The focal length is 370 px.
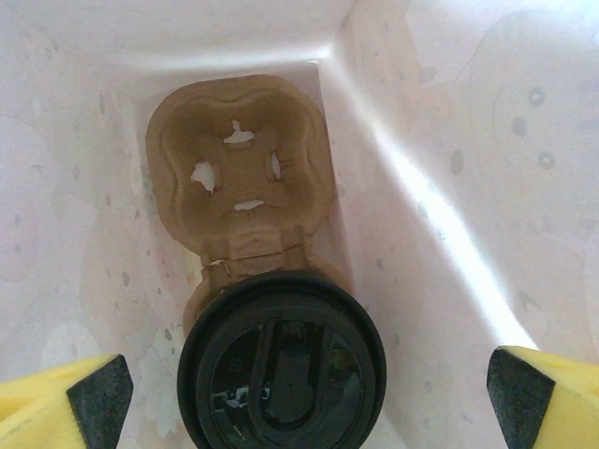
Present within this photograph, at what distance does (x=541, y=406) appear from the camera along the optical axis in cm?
7.4

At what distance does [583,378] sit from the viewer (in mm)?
71

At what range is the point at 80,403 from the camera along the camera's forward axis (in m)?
0.075

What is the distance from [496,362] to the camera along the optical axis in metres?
0.090

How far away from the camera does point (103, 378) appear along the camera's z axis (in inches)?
3.25

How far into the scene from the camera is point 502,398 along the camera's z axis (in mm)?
88

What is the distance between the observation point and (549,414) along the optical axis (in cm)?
7.1

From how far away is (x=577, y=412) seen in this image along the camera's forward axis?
0.212 feet
